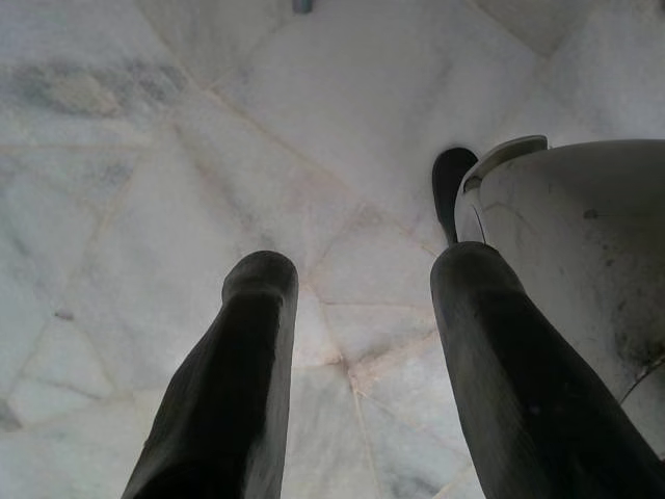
closer one (the spot at pixel <263, 269>, the spot at pixel <406, 450>) = the spot at pixel <263, 269>
lens-to-spot at pixel <321, 221> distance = 22.4 in
nearer of the spot at pixel <94, 279> and the spot at pixel <535, 116> = the spot at pixel <535, 116>
the spot at pixel <103, 132> camera depth = 22.6 in
